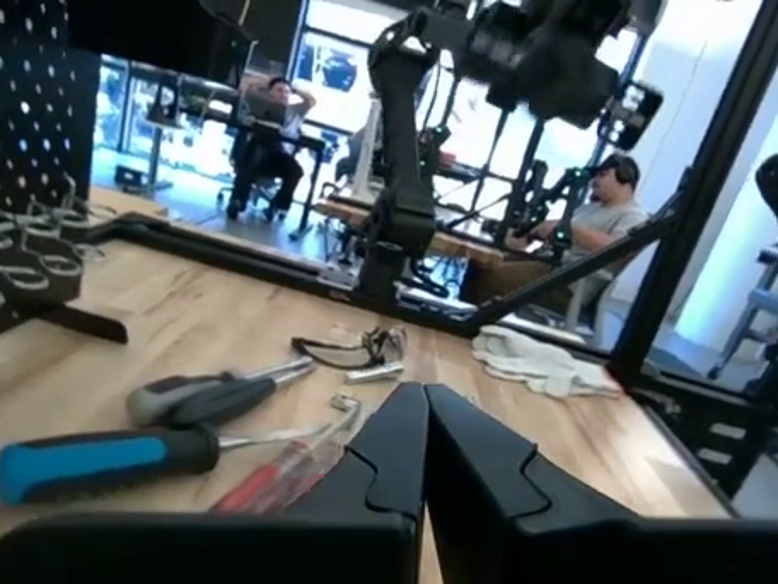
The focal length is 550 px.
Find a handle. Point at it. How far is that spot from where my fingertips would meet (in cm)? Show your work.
Where the fingertips would meet: pixel (421, 409), depth ≈ 11.0 cm
Handle: pixel (52, 468), depth ≈ 29.5 cm
Ahead = object depth - fingertip depth = 29.5 - 11.0 = 18.5 cm
Right of the fingertips ≈ -18.1 cm
Down from the fingertips ≈ 6.5 cm
Straight-line distance = √(ahead² + right² + down²) = √(18.5² + (-18.1)² + 6.5²) = 26.7 cm
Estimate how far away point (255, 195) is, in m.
4.043
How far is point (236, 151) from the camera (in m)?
3.963
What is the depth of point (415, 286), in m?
0.890
